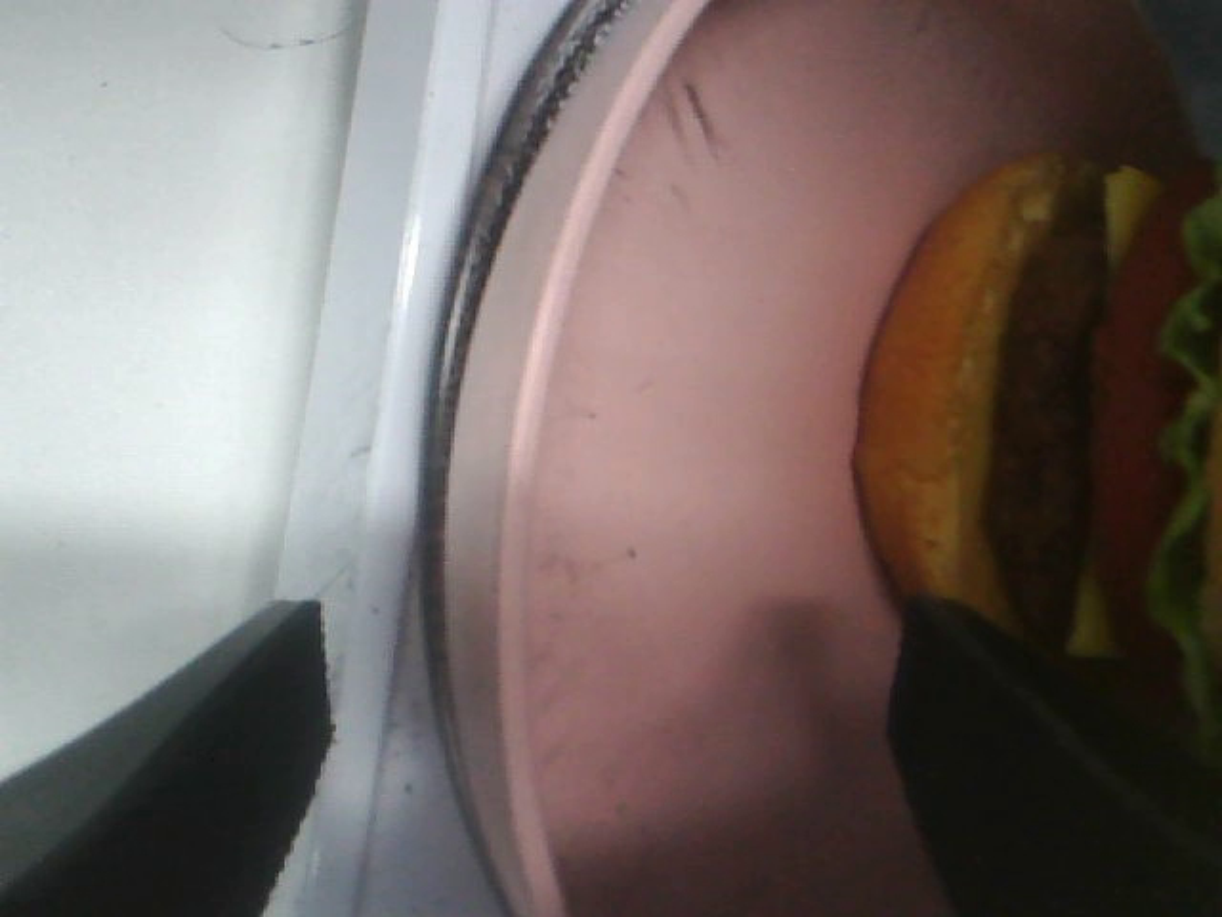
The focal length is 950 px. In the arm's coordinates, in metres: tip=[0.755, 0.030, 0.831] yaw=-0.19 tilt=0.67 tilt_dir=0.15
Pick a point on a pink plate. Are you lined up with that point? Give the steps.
Pink plate: at (673, 616)
Going straight down, the gripper lands at: (537, 630)
Error right in the image ≈ 0.027 m
Error up in the image ≈ -0.004 m
Image right, in the arm's axes = (cos(yaw), sin(yaw)) = (cos(-0.19), sin(-0.19)) = (0.982, -0.189)
Image up, in the arm's axes = (-sin(yaw), cos(yaw)) = (0.189, 0.982)
Move = error right · image right + error up · image up = 0.027 · (0.982, -0.189) + (-0.004) · (0.189, 0.982) = (0.026, -0.009) m
Goal = tip + move = (0.755, 0.030) + (0.026, -0.009) = (0.781, 0.021) m
Length of the move = √(0.026² + (-0.009)²) = 0.028 m
Lined up (within 0.02 m)? 0.028 ≥ 0.02, so no
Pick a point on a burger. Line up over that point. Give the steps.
Burger: at (1037, 469)
Going straight down, the gripper lands at: (537, 630)
Error right in the image ≈ 0.075 m
Error up in the image ≈ 0.019 m
Image right, in the arm's axes = (cos(yaw), sin(yaw)) = (cos(-0.19), sin(-0.19)) = (0.982, -0.189)
Image up, in the arm's axes = (-sin(yaw), cos(yaw)) = (0.189, 0.982)
Move = error right · image right + error up · image up = 0.075 · (0.982, -0.189) + 0.019 · (0.189, 0.982) = (0.077, 0.004) m
Goal = tip + move = (0.755, 0.030) + (0.077, 0.004) = (0.832, 0.034) m
Length of the move = √(0.077² + 0.004²) = 0.077 m
Lined up already (within 0.02 m)? 0.077 ≥ 0.02, so no
